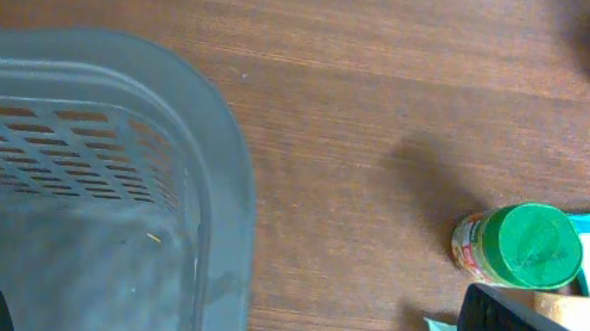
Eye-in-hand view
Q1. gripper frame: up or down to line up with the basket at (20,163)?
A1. Down.

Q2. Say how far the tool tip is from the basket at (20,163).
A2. 262mm.

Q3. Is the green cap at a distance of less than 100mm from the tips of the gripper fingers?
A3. No.

